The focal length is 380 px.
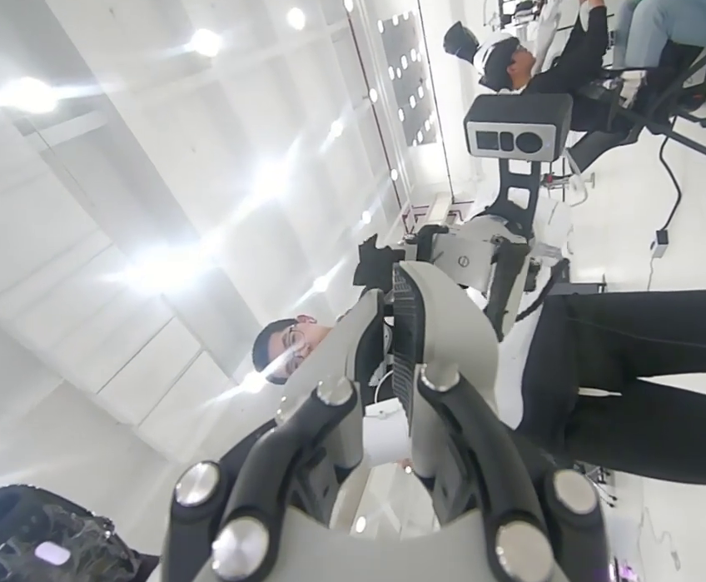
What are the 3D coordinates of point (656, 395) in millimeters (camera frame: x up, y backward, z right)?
(-188, -620, 550)

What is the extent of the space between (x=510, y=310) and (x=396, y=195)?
6866 millimetres

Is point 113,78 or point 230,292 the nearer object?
point 113,78

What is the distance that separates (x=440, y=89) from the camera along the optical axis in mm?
6230

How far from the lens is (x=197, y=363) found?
389.0 cm

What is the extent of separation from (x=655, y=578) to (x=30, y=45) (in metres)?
6.296

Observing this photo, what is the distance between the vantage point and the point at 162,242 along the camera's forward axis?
12.357 feet

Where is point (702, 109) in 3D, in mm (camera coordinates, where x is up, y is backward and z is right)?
(1036, -1923, 1997)

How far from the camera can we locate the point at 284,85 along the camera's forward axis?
4700 mm

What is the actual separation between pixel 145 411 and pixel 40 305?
3.956 ft

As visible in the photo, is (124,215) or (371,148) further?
(371,148)

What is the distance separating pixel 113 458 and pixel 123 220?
6.974 feet

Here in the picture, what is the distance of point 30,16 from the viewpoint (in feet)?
10.079

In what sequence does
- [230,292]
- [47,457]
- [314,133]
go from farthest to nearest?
1. [314,133]
2. [230,292]
3. [47,457]

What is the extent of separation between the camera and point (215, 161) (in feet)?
13.403

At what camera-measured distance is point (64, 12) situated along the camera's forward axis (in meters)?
3.130

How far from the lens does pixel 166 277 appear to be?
377.3 cm

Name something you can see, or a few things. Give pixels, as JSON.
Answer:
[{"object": "black office chair", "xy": [677, 101]}]
